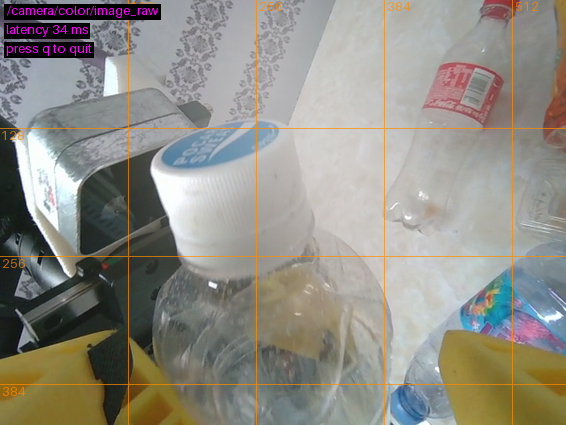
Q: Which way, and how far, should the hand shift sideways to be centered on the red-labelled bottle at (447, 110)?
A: 6.1 inches to the right
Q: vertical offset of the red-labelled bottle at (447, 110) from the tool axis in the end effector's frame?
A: 0.8 inches up
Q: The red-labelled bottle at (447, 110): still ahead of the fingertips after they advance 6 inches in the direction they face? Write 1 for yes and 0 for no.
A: 1
